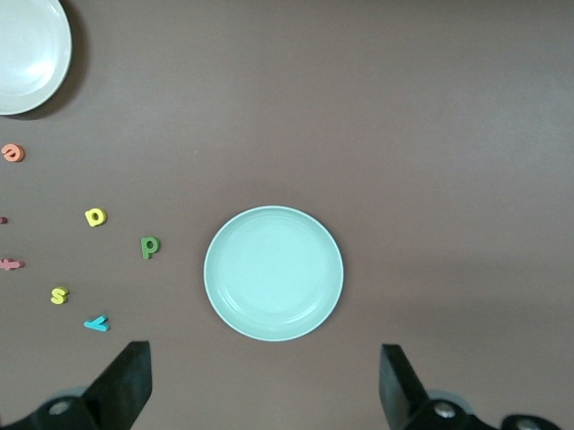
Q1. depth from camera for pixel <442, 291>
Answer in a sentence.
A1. Seen from the camera, pixel <442, 291> lies at a depth of 572 millimetres.

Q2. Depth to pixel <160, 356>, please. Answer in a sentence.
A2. Seen from the camera, pixel <160, 356> lies at a depth of 606 millimetres.

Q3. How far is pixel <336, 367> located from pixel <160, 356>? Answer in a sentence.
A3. In the real scene, pixel <336, 367> and pixel <160, 356> are separated by 272 millimetres, point to point.

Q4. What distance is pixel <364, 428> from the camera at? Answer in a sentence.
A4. The camera is separated from pixel <364, 428> by 604 millimetres.

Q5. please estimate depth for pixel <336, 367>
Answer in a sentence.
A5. The range from the camera to pixel <336, 367> is 594 millimetres.

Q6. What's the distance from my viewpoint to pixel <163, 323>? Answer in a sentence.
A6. The depth at pixel <163, 323> is 599 millimetres.

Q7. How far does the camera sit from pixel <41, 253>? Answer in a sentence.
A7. Looking through the camera, pixel <41, 253> is about 594 millimetres away.

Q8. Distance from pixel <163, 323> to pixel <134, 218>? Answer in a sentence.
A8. The real-world distance between pixel <134, 218> and pixel <163, 323> is approximately 167 millimetres.

